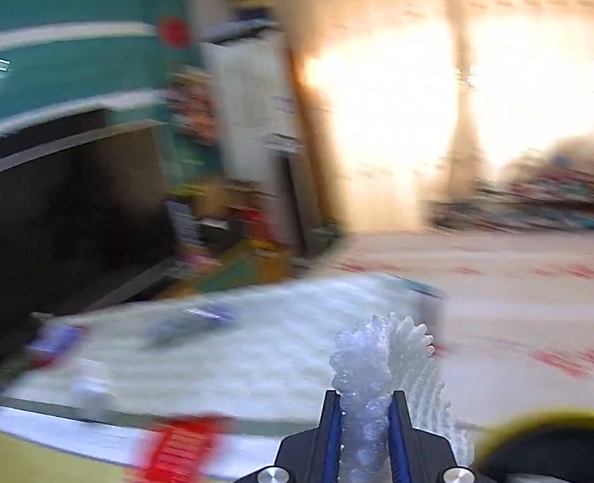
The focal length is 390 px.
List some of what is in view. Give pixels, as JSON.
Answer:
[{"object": "white foam net sleeve", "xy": [366, 400]}]

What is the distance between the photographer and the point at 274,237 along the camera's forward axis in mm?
2697

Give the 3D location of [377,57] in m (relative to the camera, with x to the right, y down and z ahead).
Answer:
(0.522, -1.359, 2.589)

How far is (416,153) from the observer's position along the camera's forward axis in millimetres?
2699

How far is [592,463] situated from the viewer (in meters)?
0.25

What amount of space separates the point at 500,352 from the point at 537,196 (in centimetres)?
147.8

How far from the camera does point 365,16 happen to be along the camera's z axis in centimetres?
251.0

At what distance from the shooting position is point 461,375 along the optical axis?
1.02 m

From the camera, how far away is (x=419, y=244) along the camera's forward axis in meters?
2.25

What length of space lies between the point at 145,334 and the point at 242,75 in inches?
94.67

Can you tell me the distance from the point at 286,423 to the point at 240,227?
213.0cm

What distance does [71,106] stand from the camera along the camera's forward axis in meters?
1.84

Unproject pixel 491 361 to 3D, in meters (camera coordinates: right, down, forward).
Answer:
(0.591, 0.358, 1.046)

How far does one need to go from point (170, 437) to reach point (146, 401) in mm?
102

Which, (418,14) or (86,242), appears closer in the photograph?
(86,242)

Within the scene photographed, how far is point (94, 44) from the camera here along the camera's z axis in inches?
75.59

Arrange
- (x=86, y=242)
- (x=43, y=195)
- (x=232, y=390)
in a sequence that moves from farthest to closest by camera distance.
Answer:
(x=86, y=242) → (x=43, y=195) → (x=232, y=390)

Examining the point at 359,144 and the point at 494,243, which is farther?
the point at 359,144
